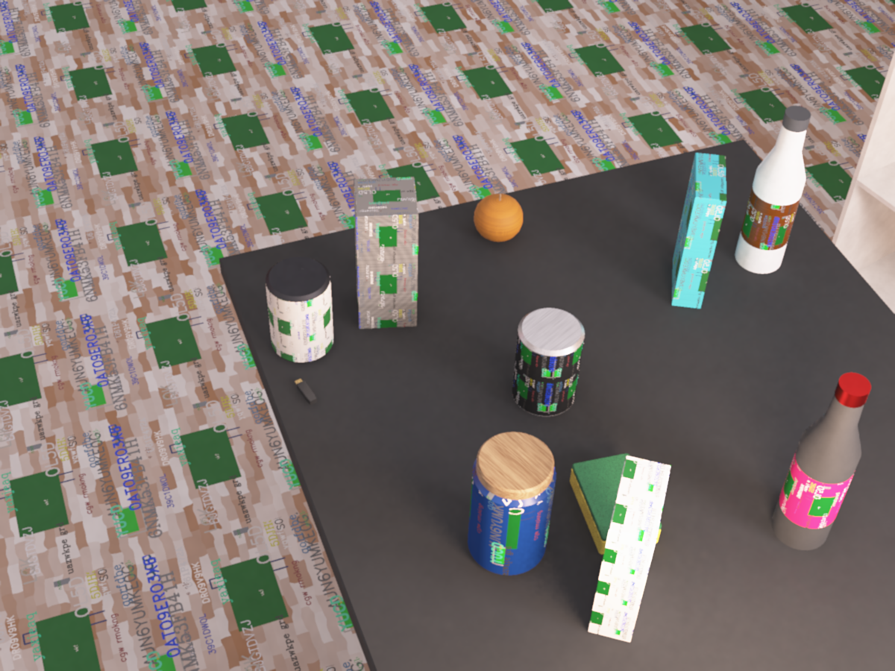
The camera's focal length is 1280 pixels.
pixel (712, 555) observed depth ... 1.35 m
camera-nearest of the box at pixel (629, 547) and the plug at pixel (306, 391) ... the box
pixel (508, 422) depth value ... 1.47 m
depth to pixel (130, 89) ... 2.93 m
